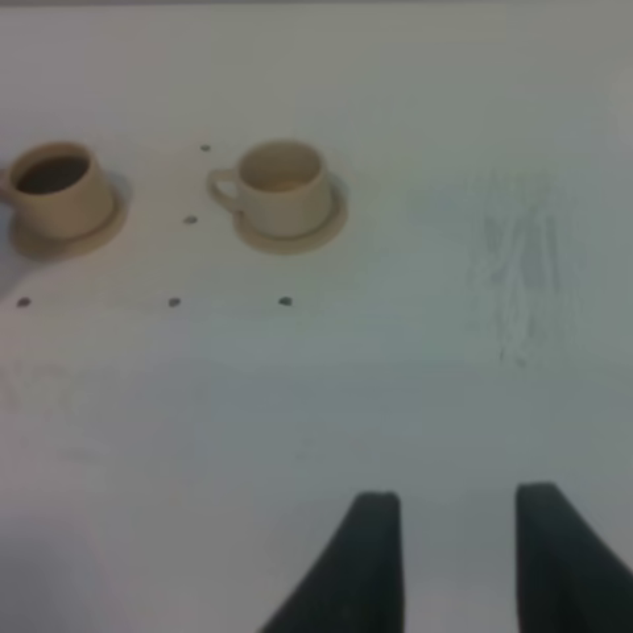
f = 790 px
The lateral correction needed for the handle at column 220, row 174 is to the left.
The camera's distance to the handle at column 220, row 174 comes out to 20.3 inches.
